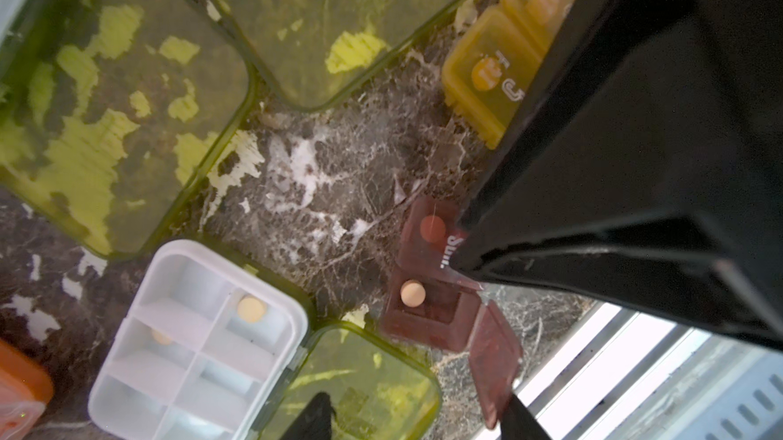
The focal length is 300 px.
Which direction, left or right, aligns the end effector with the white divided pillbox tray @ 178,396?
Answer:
left
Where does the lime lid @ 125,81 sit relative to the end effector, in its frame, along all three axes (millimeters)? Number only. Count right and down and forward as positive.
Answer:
-114, -88, 69
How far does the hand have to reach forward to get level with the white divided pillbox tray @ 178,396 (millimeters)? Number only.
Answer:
21
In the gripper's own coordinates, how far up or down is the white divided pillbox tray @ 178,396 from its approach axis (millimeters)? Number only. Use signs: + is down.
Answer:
23
